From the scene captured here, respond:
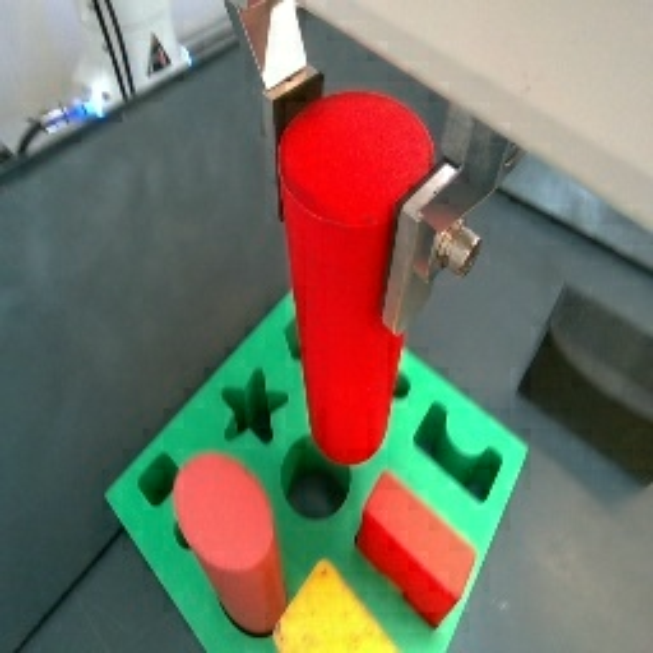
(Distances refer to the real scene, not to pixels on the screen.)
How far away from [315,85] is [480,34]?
7.9 cm

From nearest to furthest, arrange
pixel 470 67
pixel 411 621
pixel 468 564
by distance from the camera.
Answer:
1. pixel 470 67
2. pixel 468 564
3. pixel 411 621

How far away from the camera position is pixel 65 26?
0.68 meters

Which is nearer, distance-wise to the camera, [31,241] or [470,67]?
[470,67]

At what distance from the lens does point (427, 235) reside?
0.342ft

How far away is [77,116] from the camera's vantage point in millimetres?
525

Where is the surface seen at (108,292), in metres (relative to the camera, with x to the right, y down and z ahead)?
(-0.172, -0.023, 0.325)

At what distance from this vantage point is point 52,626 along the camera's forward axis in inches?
11.57

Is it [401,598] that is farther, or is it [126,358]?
[126,358]

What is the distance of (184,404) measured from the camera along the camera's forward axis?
1.177 ft

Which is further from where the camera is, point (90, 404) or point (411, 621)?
point (90, 404)

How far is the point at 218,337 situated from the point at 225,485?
0.20 meters

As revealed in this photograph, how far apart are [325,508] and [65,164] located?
29.4cm

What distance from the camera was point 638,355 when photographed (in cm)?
39.1

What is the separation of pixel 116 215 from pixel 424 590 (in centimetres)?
31.3

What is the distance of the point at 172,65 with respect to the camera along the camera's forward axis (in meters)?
0.51

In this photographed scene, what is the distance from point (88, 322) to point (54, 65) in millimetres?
580

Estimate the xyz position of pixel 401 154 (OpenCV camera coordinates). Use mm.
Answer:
(26, -41, 125)

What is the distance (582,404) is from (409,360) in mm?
159

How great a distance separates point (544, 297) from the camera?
1.513 ft

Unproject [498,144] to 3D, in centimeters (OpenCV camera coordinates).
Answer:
(4.1, -3.1, 9.0)

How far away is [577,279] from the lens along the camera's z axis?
47.5cm

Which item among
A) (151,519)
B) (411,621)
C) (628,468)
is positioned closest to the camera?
(411,621)
